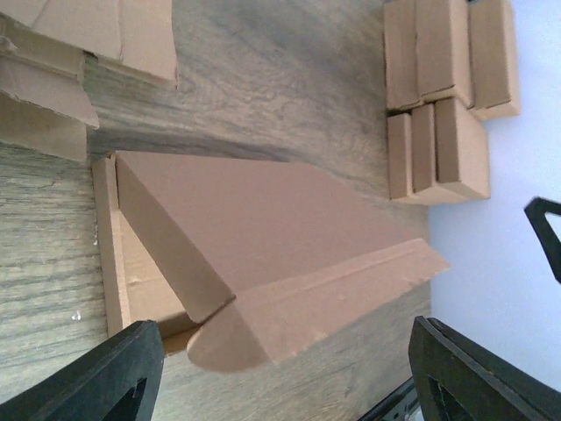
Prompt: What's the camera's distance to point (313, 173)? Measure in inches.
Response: 13.2 in

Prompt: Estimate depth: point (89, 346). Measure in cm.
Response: 21.9 cm

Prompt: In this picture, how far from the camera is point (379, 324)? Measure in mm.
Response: 510 mm

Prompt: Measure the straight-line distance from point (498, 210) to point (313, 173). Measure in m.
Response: 0.499 m

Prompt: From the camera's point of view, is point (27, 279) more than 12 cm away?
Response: Yes

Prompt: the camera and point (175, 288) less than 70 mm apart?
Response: No

